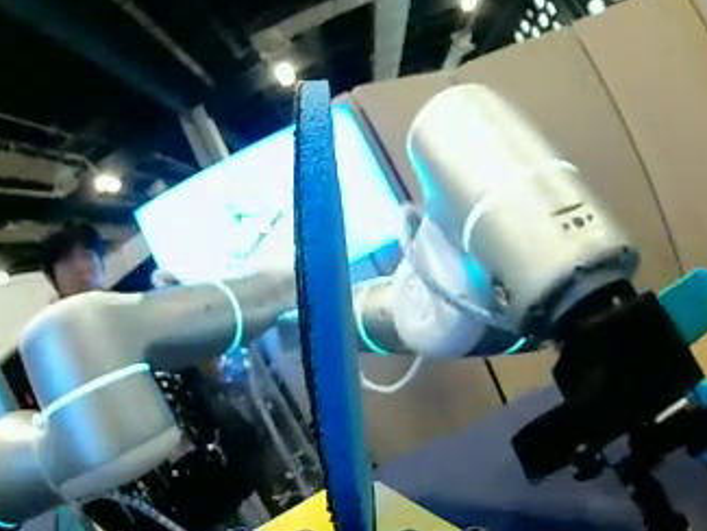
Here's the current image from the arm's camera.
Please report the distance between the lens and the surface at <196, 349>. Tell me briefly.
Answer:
Roughly 49 cm from the viewpoint.
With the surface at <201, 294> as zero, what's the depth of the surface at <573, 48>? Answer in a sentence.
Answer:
It's 166 cm farther away.
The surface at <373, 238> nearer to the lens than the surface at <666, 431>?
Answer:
No.
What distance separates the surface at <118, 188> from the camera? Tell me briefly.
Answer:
Roughly 547 cm.
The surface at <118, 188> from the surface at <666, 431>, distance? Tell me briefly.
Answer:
Somewhere around 632 cm.
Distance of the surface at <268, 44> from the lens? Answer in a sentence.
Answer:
Its depth is about 477 cm.
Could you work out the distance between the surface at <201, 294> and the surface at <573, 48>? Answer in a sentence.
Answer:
It's about 252 cm.
